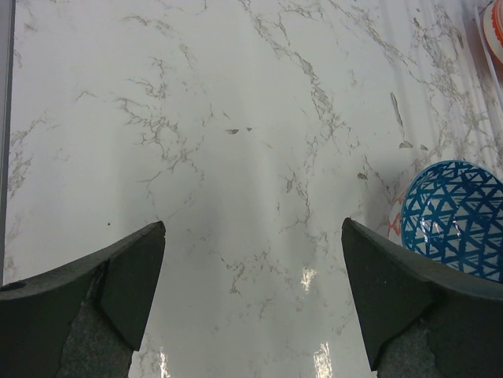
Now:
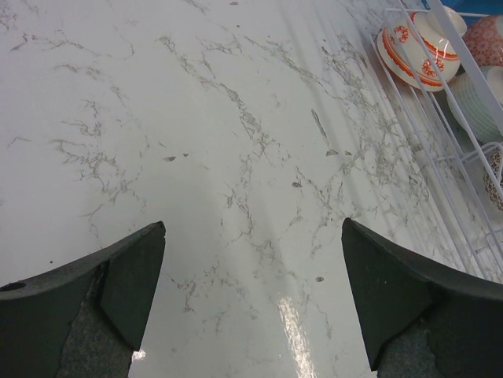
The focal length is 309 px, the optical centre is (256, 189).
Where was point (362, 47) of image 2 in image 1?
[462, 22]
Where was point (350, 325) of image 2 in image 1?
hidden
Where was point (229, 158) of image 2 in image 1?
[295, 138]
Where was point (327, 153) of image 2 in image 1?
[400, 145]
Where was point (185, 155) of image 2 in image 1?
[249, 129]
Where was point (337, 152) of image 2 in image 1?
[412, 145]
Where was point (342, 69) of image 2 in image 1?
[433, 48]
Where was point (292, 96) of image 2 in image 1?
[371, 74]
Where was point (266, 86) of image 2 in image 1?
[343, 59]
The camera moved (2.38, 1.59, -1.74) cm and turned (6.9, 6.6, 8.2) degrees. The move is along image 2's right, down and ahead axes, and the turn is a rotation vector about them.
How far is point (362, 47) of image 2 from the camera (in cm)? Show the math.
Match in image 1: (462, 22)
Lens distortion: small
With the camera's turn undone = (462, 22) rotated by (-6.9, -6.6, -8.2) degrees = (385, 54)
Disparity in x = 385 - 362 = 23 px
Pixels from centre = 385 - 256 = 129 px
Depth = (focal length * move right - pixels from centre * move ahead) / disparity = (309 * 2.38 - 129 * (-1.74)) / 23 = (735.42 - (-224.46)) / 23 = 959.88 / 23 = 41.7 cm
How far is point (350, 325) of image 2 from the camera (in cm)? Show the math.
Match in image 1: hidden, so can't triangulate
Depth by eye ~ 27.7 cm
